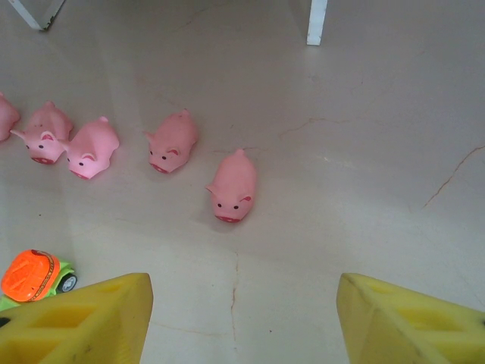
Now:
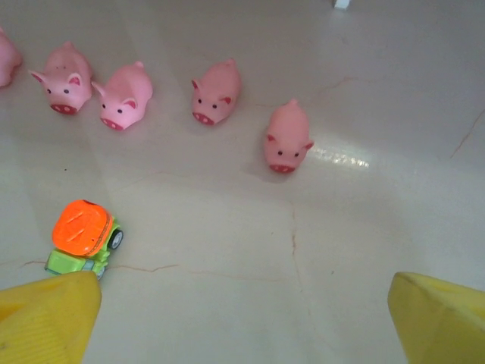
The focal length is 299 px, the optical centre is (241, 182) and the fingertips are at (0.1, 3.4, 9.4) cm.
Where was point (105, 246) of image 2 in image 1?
[53, 290]
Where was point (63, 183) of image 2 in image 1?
[36, 228]
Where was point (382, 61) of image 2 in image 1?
[354, 99]
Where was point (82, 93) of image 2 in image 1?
[56, 147]
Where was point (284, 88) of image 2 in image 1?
[245, 132]
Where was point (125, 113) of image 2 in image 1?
[86, 165]
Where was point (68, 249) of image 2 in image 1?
[12, 295]
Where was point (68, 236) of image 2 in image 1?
[12, 285]
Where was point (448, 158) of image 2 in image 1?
[421, 207]
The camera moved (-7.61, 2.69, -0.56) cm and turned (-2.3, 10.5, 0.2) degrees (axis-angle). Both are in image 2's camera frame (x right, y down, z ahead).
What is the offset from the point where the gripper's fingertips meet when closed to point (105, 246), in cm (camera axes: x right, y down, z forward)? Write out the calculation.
Match in image 1: (53, 290)
Lens distortion: small
With the camera's turn undone = (53, 290) rotated by (2.3, -10.5, -0.2) degrees = (-30, 292)
Shift in x = -30 - 105 = -135 px
Pixels from centre = -30 - 241 = -271 px
Depth = (focal length × move right - pixels from centre × move ahead) / shift = (299 × (-7.61) - (-271) × (-0.56)) / (-135) = (-2275.39 - 151.76) / (-135) = -2427.15 / (-135) = 18.0 cm
Right of the camera = (x - centre x) × depth / focal length = (105 - 241) × 18.0 / 299 = -8.2 cm
Down from the camera = (y - centre y) × depth / focal length = (246 - 182) × 18.0 / 299 = 3.9 cm
From the fingertips = (right, down, depth) - fingertips = (-8.2, 3.9, 18.0) - (0.1, 3.4, 9.4) = (-8.3, 0.5, 8.6) cm
Between the fingers? no
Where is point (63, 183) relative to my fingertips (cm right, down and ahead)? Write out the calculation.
Match in image 1: (36, 228)
Lens distortion: small
With the camera's turn undone = (36, 228) rotated by (2.3, -10.5, -0.2) degrees = (-55, 223)
Shift in x = -55 - 63 = -118 px
Pixels from centre = -55 - 241 = -296 px
Depth = (focal length × move right - pixels from centre × move ahead) / shift = (299 × (-7.61) - (-296) × (-0.56)) / (-118) = (-2275.39 - 165.76) / (-118) = -2441.15 / (-118) = 20.7 cm
Right of the camera = (x - centre x) × depth / focal length = (63 - 241) × 20.7 / 299 = -12.3 cm
Down from the camera = (y - centre y) × depth / focal length = (183 - 182) × 20.7 / 299 = 0.1 cm
From the fingertips = (right, down, depth) - fingertips = (-12.3, 0.1, 20.7) - (0.1, 3.4, 9.4) = (-12.4, -3.3, 11.3) cm
Between the fingers? no
